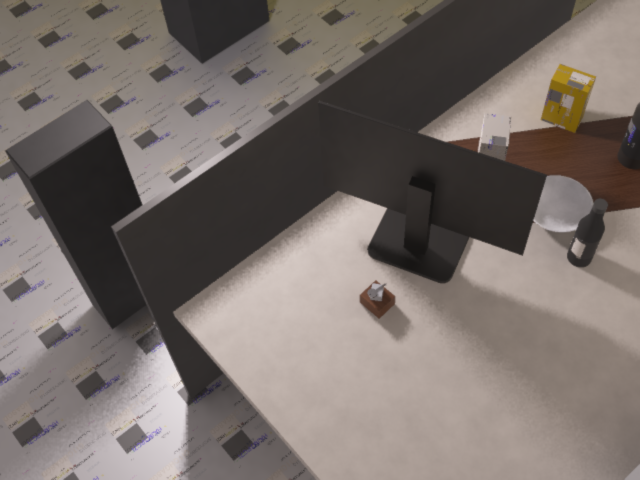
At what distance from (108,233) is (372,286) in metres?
0.972

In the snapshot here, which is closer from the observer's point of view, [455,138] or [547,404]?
[547,404]

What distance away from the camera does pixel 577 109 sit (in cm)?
228.8

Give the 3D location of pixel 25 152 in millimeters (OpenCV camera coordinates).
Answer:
(-772, -229, 2333)

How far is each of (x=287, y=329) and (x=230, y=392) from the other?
35.13 inches

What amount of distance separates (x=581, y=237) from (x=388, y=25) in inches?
76.26

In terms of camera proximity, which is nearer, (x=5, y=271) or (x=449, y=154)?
(x=449, y=154)

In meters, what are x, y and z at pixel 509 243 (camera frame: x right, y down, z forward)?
(0.431, 0.008, 2.024)

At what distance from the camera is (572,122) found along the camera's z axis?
7.658 ft

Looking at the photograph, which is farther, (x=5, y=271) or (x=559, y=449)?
(x=5, y=271)

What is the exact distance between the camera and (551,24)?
9.454ft

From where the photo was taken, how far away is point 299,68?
3.637 m

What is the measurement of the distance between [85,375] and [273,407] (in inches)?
46.65

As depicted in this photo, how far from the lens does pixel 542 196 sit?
225.2cm

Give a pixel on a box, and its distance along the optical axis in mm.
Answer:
(567, 97), 2272 mm

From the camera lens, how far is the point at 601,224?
201.5 cm

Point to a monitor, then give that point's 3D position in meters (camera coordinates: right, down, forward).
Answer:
[426,192], at (0.234, -0.104, 1.953)

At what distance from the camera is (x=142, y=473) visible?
2.786 metres

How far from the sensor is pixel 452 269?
2.151m
